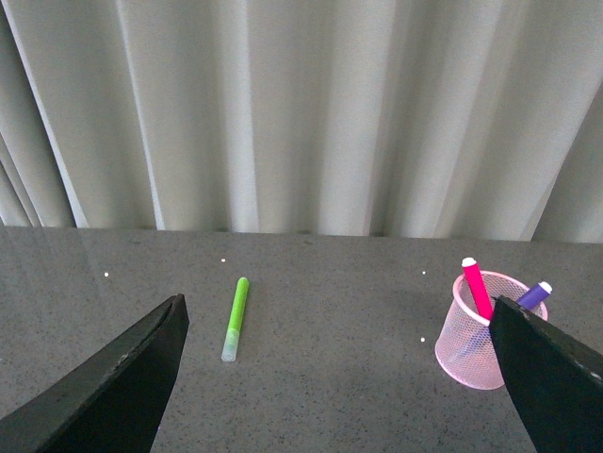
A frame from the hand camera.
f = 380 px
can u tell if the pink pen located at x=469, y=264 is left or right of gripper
Right, as far as I can tell.

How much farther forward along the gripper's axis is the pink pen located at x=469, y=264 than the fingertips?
Estimated 21.6 cm.

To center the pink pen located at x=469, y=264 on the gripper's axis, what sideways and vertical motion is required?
Move the gripper 15.2 cm right and 13.6 cm down.

